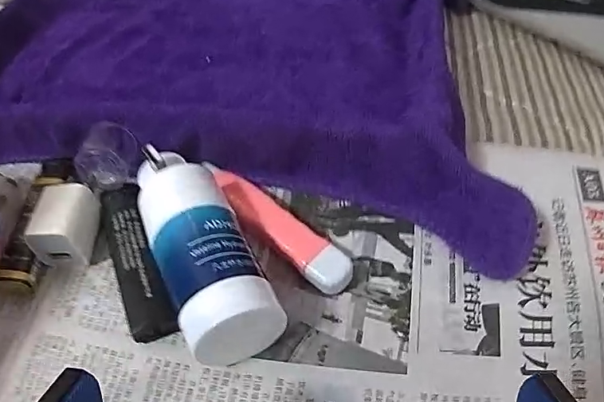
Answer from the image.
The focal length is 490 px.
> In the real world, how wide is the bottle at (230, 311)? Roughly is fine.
33mm
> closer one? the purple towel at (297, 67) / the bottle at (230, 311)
the bottle
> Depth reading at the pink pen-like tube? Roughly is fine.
191mm
